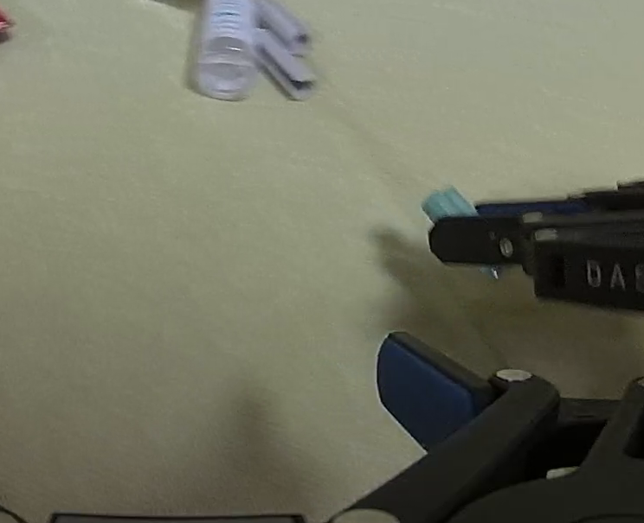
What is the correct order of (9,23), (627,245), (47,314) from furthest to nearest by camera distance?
(9,23) > (47,314) > (627,245)

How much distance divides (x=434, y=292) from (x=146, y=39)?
19.8cm

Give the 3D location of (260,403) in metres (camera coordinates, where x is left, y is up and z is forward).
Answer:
(0.020, -0.048, 0.217)

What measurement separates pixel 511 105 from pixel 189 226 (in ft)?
0.622

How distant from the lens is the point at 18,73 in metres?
0.290

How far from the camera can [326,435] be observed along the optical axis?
214 mm

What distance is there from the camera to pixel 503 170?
306mm

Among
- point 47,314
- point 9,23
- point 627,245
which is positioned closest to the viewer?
point 627,245

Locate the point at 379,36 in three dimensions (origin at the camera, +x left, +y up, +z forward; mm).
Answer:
(-35, 125, 352)

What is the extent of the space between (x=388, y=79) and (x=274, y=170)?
0.093m

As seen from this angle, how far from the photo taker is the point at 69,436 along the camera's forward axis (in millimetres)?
195

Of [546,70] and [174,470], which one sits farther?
[546,70]

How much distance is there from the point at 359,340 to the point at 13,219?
0.146 meters

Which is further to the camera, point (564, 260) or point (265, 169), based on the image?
point (265, 169)

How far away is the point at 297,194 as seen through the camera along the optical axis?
10.85 inches

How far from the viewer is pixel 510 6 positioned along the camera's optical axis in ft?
1.296

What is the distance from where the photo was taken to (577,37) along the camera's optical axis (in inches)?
15.33

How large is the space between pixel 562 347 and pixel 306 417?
0.368 ft

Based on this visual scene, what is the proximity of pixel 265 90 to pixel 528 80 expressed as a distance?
6.09 inches

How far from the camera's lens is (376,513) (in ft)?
0.227

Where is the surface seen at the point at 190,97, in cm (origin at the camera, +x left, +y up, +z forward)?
(6.2, 7.9, 29.9)

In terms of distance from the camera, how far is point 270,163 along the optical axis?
28.3 centimetres

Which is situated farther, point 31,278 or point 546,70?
point 546,70
